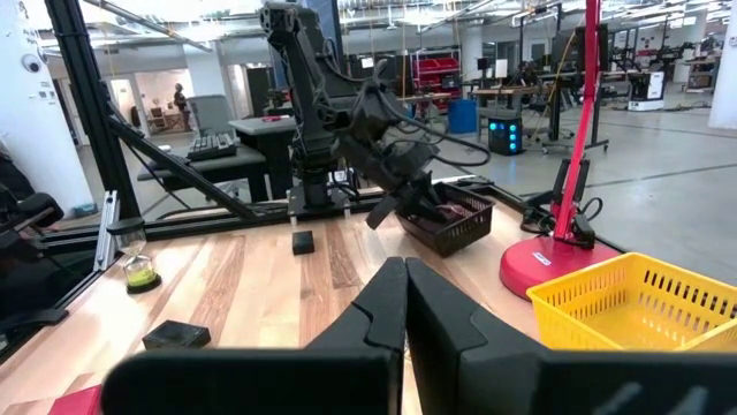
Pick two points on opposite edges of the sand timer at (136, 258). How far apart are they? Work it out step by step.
Real size ~ 10.7 cm
Opposite edges: (123, 219), (147, 291)
Size in pixels = sqrt((147 - 123)**2 + (291 - 219)**2) = 76 px
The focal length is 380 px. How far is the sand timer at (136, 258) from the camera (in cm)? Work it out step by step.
Distance from the camera = focal length * real size / size in pixels = 380 * 10.7 / 76 = 53.5 cm
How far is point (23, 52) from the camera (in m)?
2.985
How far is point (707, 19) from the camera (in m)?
4.533
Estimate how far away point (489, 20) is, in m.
4.522
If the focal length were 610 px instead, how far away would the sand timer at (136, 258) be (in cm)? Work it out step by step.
Distance from the camera = focal length * real size / size in pixels = 610 * 10.7 / 76 = 85.9 cm
